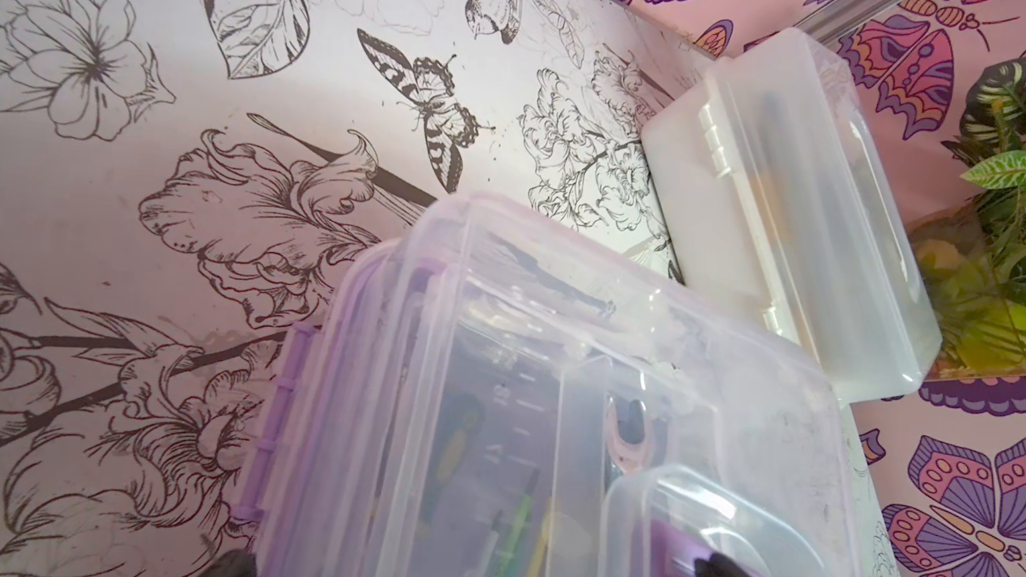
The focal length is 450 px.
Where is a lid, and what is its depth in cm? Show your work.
Location: (790, 245)
Endpoints: (726, 59), (845, 401)
Span in pixels = √((845 - 726)² + (401 - 59)²) = 362 px
True span ≈ 25.3 cm
Distance from the camera = focal length · true span / span in pixels = 450 · 25.3 / 362 = 31.5 cm
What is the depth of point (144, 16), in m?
0.185
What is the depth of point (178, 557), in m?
0.154
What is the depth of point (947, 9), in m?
0.506
